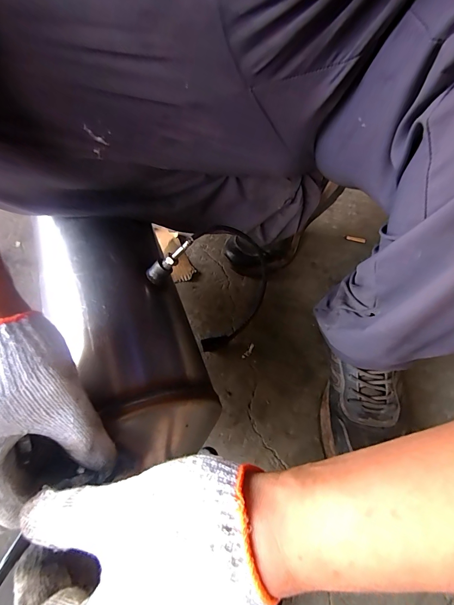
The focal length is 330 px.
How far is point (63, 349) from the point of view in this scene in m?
0.22

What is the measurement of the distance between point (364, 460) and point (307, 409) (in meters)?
0.31

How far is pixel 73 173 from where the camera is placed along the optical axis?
0.30m

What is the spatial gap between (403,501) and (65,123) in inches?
13.15

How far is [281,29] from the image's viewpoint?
221 mm

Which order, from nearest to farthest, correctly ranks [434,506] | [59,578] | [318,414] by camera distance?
[434,506] → [59,578] → [318,414]

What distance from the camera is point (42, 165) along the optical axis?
0.28 metres

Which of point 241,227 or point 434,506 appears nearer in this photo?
point 434,506

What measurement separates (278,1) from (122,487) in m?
0.30

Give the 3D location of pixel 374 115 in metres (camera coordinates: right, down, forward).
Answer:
(0.110, -0.140, 0.247)

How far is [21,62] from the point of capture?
0.24 m

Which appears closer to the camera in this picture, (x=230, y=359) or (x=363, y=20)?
(x=363, y=20)

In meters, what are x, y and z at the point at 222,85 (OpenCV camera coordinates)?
(-0.004, -0.178, 0.270)

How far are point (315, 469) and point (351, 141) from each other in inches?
10.71

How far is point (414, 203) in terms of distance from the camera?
0.21 m

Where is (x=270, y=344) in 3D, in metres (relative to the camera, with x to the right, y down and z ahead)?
(0.069, 0.067, 0.523)

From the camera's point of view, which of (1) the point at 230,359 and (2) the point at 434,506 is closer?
(2) the point at 434,506

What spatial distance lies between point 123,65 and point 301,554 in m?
0.33

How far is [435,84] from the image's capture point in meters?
0.16

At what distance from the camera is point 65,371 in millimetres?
210

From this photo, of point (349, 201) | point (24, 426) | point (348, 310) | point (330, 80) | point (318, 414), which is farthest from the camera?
point (349, 201)

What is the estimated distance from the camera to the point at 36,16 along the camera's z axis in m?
0.23

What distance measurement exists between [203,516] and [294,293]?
470 mm
